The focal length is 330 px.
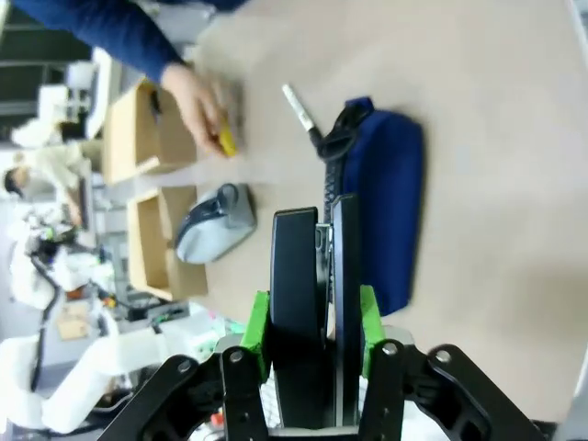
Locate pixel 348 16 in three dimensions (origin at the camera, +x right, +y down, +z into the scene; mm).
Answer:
(70, -270, 368)

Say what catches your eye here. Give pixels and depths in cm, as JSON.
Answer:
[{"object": "black stapler", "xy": [296, 277], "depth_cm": 13.1}]

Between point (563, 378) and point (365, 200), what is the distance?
0.270 m

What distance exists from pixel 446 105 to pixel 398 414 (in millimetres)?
306

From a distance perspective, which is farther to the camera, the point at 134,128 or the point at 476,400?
the point at 134,128

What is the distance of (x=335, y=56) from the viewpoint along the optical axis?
393 mm

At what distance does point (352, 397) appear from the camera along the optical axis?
0.397 feet

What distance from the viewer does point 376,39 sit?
345 millimetres

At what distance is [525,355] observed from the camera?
0.826ft

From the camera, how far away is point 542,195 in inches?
9.27

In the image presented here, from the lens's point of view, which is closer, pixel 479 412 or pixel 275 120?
pixel 479 412

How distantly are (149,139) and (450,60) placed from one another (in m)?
0.750

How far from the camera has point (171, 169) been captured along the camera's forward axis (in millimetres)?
737

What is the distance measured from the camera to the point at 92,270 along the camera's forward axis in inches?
84.74

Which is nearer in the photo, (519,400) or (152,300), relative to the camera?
(519,400)

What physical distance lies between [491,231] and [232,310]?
0.504m

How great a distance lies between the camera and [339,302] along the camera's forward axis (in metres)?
0.123

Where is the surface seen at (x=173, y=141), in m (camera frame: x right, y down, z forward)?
(-0.254, -0.182, 0.659)
